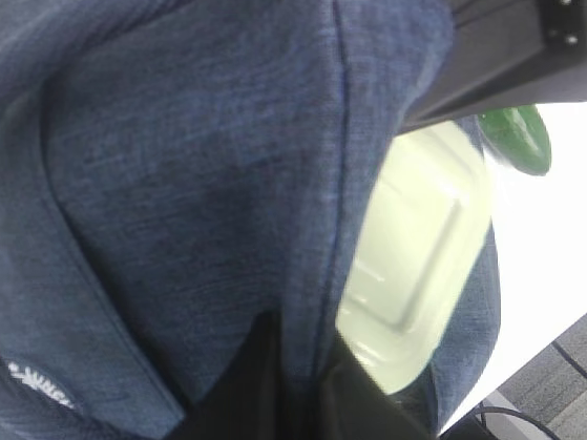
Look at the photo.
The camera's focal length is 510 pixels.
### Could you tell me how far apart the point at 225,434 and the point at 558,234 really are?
38.8 cm or so.

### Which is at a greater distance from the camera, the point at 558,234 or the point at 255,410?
It would be the point at 558,234.

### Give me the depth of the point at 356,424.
Around 7.6 cm.

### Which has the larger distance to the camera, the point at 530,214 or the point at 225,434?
the point at 530,214

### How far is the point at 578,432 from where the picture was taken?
Its depth is about 134.9 cm.

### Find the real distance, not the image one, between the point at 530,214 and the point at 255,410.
~36.2 cm

